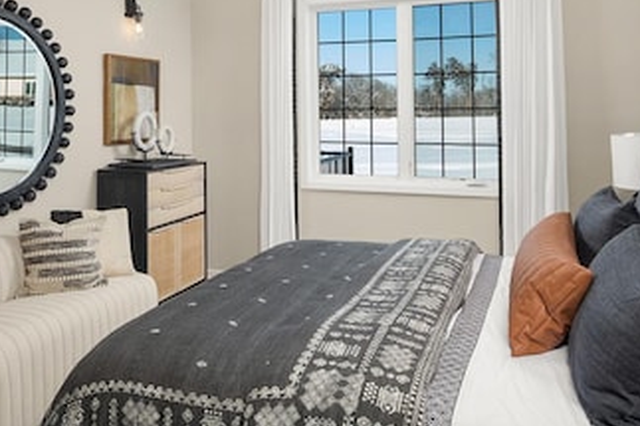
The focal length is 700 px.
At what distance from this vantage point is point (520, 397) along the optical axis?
5.47ft

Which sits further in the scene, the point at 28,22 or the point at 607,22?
the point at 607,22

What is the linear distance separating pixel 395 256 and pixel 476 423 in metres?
1.43

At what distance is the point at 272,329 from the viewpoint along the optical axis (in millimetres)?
1953

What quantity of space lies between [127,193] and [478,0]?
2834 millimetres

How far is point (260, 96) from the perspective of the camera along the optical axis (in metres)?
5.55

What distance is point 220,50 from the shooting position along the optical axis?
5.66 metres

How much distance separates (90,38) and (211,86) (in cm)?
138

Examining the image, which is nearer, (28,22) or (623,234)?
(623,234)

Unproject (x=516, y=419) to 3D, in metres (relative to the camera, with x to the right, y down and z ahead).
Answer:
(0.43, 0.45, 1.56)

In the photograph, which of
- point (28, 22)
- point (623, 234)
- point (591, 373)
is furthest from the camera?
point (28, 22)

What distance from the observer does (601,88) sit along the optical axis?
482cm

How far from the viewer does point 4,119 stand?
3787mm

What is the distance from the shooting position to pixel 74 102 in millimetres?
4348

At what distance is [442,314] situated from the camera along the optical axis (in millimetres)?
2185

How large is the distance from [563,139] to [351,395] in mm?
3646

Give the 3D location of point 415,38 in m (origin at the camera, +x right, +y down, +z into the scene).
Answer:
(0.71, -1.31, 5.31)

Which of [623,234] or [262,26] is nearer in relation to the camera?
[623,234]

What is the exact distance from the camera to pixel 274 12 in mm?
5385

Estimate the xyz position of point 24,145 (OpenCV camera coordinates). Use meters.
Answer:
(-1.69, -0.39, 3.93)

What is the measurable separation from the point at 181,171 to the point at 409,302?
299 centimetres

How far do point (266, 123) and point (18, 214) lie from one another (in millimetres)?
2142

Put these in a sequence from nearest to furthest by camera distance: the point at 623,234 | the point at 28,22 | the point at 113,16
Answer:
the point at 623,234, the point at 28,22, the point at 113,16
